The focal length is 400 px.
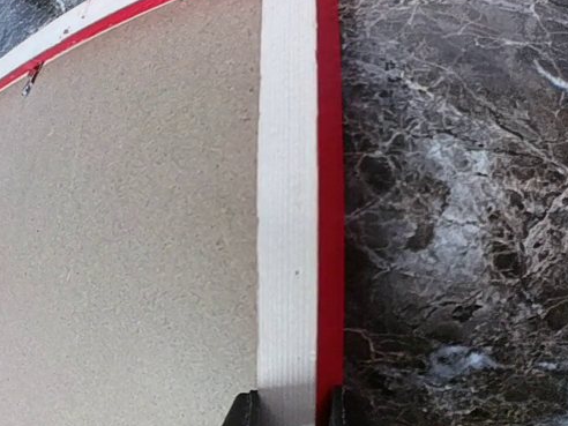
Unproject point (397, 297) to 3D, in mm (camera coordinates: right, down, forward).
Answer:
(29, 22, 97)

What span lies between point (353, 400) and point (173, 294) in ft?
0.210

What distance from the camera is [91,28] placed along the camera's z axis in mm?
148

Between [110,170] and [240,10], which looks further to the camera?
[110,170]

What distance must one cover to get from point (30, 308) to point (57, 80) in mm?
109

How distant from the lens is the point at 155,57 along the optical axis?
0.438ft

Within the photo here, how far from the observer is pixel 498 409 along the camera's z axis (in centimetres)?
8.3

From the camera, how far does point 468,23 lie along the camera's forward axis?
93 millimetres

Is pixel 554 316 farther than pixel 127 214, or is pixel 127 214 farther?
pixel 127 214

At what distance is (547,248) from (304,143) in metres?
0.065

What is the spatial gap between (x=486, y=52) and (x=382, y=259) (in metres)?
0.063

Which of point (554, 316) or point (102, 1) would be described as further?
point (102, 1)

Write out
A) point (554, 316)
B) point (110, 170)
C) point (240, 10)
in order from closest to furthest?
point (554, 316) → point (240, 10) → point (110, 170)

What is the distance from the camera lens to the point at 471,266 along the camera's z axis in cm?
9.0

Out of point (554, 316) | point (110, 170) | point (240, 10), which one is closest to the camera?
point (554, 316)

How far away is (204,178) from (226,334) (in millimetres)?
47

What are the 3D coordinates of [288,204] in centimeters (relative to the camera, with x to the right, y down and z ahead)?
(0.1, -0.2, 9.1)

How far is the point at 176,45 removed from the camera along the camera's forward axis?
130 millimetres

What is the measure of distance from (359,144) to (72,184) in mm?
117

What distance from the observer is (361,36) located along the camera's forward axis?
0.348 feet

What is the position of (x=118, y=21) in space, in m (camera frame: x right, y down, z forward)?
(-0.070, -0.080, 0.144)

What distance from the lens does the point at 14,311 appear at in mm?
164

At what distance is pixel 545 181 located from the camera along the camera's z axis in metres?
0.083
